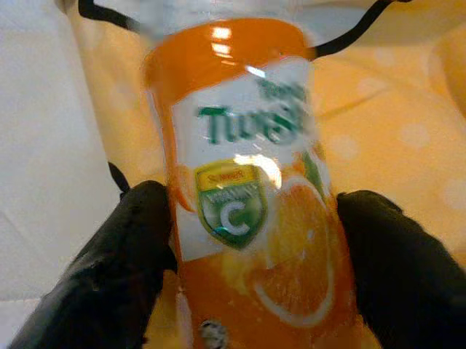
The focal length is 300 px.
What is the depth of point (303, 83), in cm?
8.7
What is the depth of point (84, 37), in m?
0.138
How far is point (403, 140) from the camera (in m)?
0.114
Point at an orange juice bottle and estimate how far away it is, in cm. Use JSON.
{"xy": [266, 275], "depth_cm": 7.0}
